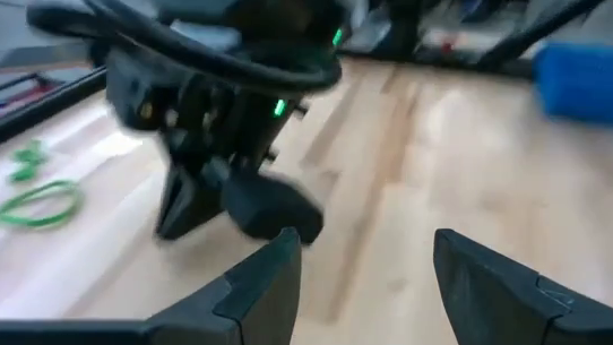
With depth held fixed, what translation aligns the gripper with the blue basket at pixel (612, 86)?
293 millimetres to the right and 16 millimetres up, then it's aligned.

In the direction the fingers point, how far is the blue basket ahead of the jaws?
314 millimetres forward.

